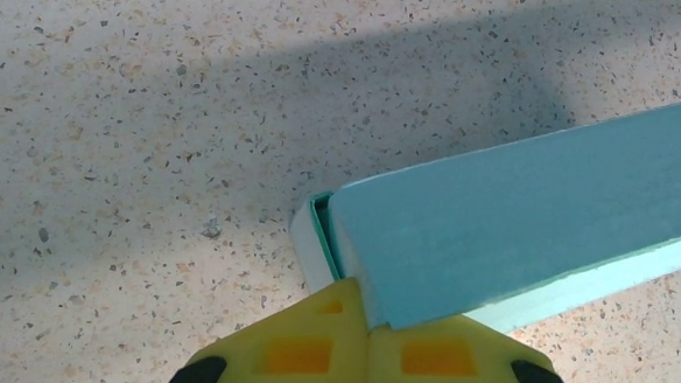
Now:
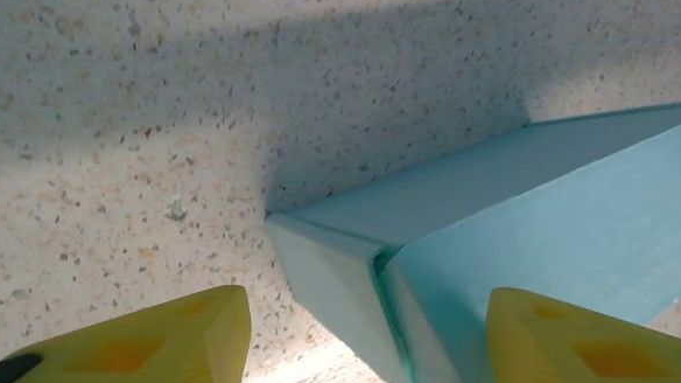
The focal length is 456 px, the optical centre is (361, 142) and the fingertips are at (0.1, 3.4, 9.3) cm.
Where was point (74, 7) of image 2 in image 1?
[134, 55]
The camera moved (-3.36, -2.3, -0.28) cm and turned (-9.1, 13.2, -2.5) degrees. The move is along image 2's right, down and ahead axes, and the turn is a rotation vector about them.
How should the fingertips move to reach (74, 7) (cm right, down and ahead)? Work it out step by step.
Match in image 1: (134, 55)
Lens distortion: small
Corrected for the turn = (134, 55) rotated by (9.1, -13.2, 2.5) degrees = (-28, -60)
Parallax in x = -28 − 74 = -102 px
Pixels from centre = -28 − 361 = -389 px
Depth = (focal length × move right − pixels from centre × move ahead) / parallax = (456 × (-3.36) − (-389) × (-0.28)) / (-102) = (-1532.16 − 108.92) / (-102) = -1641.08 / (-102) = 16.1 cm
Right of the camera ≈ -10.3 cm
Down from the camera ≈ -4.8 cm
From the fingertips = (right, down, depth) − fingertips = (-10.3, -4.8, 16.1) − (0.1, 3.4, 9.3) = (-10.4, -8.2, 6.8) cm
Between the fingers? no
